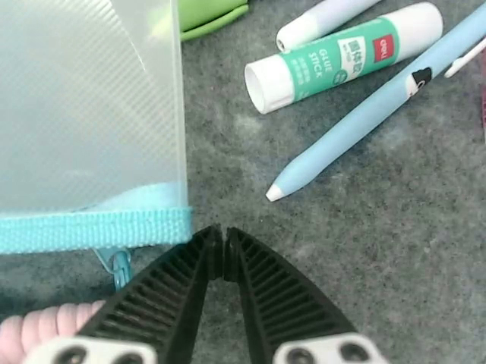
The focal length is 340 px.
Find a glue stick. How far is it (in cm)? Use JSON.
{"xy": [282, 79], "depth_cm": 13.9}
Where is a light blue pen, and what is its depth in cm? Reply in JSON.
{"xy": [396, 92], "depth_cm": 15.0}
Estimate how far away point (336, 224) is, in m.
0.147
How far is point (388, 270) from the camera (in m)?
0.148
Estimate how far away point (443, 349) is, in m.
0.150
